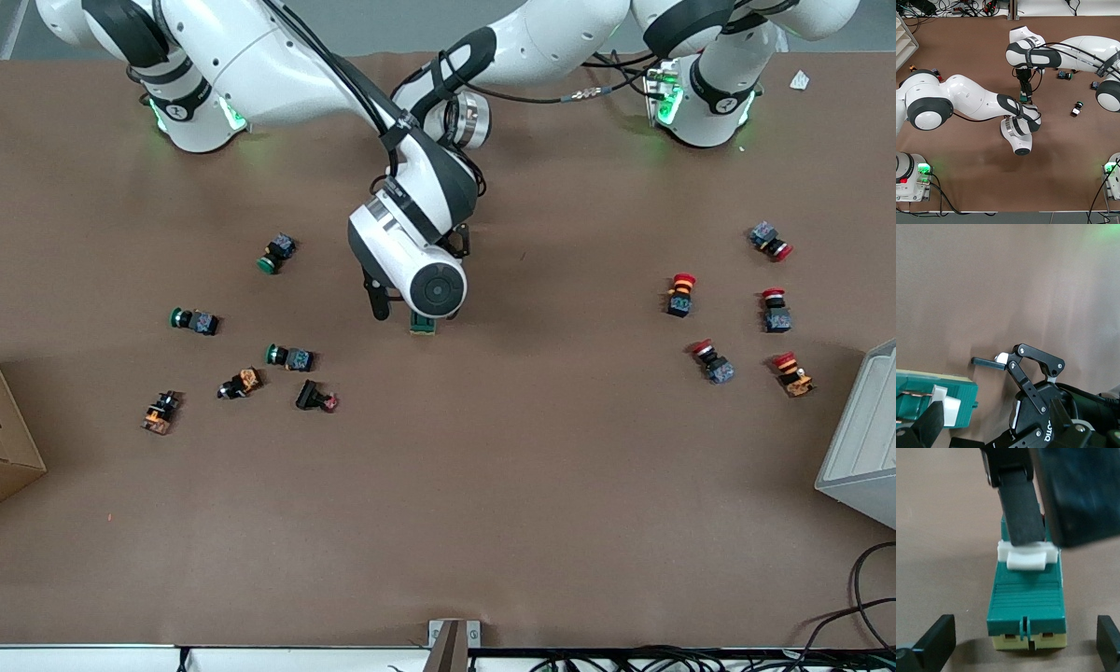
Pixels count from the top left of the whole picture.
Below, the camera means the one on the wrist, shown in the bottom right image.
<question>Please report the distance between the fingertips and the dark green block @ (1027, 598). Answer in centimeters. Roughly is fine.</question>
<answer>approx. 4 cm</answer>
